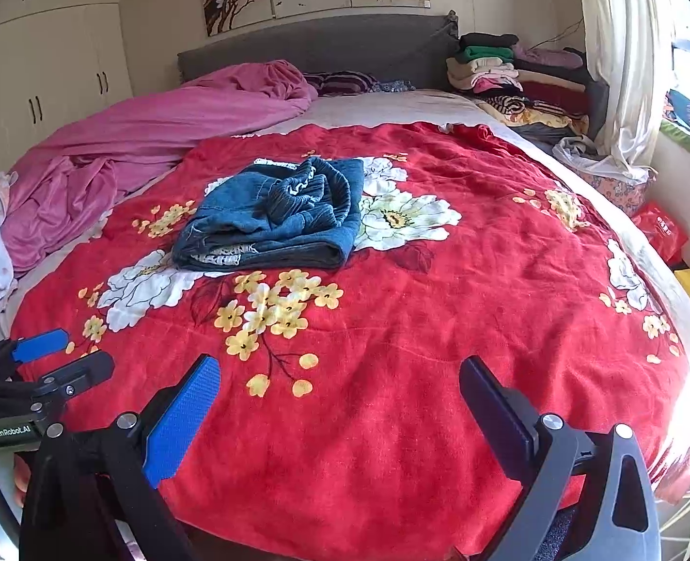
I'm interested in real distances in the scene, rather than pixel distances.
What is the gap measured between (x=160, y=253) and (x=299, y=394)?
0.891 ft

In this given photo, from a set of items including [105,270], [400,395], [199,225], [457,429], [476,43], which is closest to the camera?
[457,429]

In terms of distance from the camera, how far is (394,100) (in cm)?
122.5

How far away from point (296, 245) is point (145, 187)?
647 millimetres

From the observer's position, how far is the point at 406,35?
1505 millimetres

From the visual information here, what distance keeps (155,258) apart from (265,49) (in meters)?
2.16

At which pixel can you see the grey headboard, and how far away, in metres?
(319, 44), 1.602 metres

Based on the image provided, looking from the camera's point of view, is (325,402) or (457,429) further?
(325,402)

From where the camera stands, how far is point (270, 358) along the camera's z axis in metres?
0.20

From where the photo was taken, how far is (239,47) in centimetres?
163.9

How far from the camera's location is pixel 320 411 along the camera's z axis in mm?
171

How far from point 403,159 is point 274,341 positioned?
0.40m

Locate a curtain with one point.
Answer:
(624, 54)

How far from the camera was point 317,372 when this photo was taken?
0.19 meters

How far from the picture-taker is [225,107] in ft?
2.51

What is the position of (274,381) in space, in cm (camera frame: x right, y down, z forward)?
(-4.7, 6.8, 18.8)

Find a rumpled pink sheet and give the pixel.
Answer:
[149,141]

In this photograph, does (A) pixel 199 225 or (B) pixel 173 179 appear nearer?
(A) pixel 199 225

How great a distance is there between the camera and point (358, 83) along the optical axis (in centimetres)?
155.5

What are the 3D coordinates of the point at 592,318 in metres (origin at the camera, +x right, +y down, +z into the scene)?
(0.201, 0.032, 0.177)
